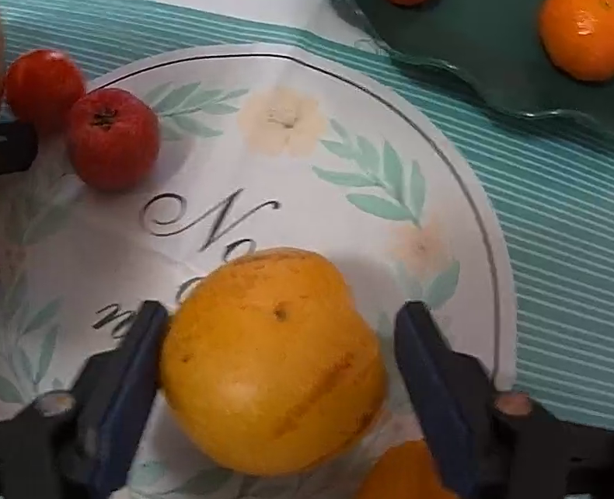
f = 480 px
How far is point [189, 31] from me, looking through this camera? (Unit: millimeters)
Answer: 188 mm
Find the depth of point [53, 298]. (Unit: millimeters)
Answer: 143 mm
Need depth of point [345, 148] from the camera. (Unit: millimeters)
Answer: 167 mm
In terms of distance from the camera, does point [35, 358] exceed point [293, 113]? Write 1 for yes and 0 for no.
Answer: 0
Distance of point [81, 132] from camera < 80 mm? Write 1 for yes and 0 for no.
Answer: 0
distance camera point [3, 335]
(Unit: millimeters)
Answer: 138 mm
Length of the straight line joining point [35, 358] and point [3, 335]? (Unit: millimeters)
Answer: 16 mm
